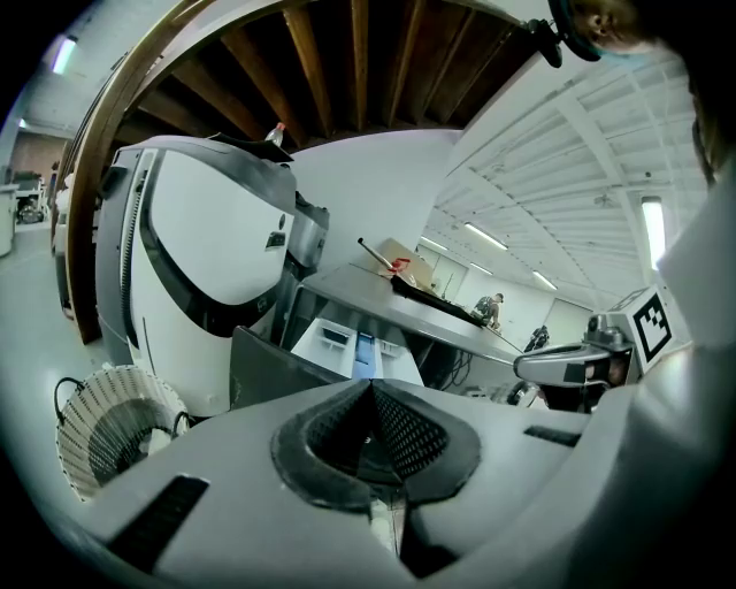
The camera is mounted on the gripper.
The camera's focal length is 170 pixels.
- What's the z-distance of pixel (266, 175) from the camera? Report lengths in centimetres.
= 35.8
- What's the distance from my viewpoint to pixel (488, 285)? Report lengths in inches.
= 216.1
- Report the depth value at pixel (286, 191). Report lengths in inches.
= 19.1
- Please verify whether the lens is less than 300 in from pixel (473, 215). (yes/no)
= Yes
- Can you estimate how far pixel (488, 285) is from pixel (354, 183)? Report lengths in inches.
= 237.4
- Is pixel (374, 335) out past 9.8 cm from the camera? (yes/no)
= Yes
